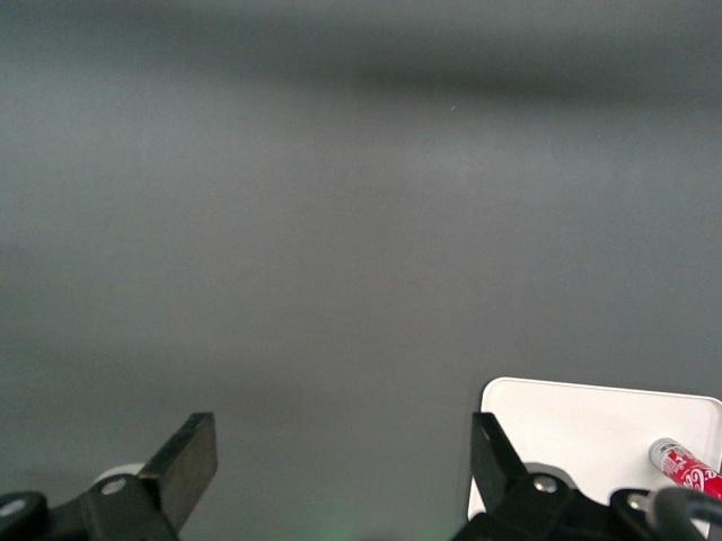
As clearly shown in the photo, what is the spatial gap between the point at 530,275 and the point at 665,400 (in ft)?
0.932

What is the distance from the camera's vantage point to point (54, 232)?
0.667 metres

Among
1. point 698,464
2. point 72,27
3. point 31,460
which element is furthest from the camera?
point 31,460

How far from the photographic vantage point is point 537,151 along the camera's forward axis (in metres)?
0.630

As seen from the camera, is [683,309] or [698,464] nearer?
[698,464]

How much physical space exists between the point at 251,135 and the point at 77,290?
36.6cm

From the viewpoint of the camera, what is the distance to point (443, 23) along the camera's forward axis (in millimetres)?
617

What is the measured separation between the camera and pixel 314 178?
64.6 cm

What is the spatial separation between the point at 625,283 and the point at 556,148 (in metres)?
0.226

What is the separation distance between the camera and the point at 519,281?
64.9 centimetres

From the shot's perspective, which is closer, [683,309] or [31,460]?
[683,309]

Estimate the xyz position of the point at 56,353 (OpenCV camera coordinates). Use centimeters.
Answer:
(-49.3, 13.1, 68.7)

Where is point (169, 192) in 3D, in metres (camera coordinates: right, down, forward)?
(-0.297, -0.120, 0.655)

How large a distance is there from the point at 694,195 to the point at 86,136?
90.7 centimetres

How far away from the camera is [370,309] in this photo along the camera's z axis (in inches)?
26.03

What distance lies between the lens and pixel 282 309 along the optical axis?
0.666 m

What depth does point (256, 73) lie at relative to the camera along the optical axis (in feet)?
2.079
